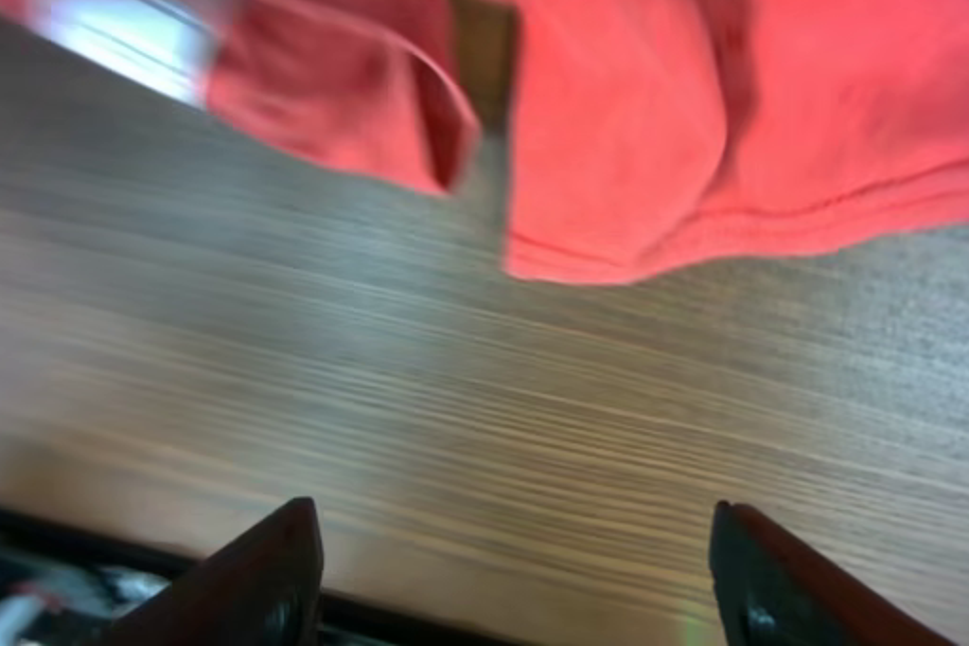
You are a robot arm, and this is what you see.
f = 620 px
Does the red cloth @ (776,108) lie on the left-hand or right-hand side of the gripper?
The answer is right.
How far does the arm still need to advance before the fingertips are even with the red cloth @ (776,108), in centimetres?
About 7.8 centimetres.
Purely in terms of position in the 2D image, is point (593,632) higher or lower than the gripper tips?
Point (593,632) is lower in the 2D image.
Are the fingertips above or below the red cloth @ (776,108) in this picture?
The fingertips appear below the red cloth @ (776,108) in the picture.
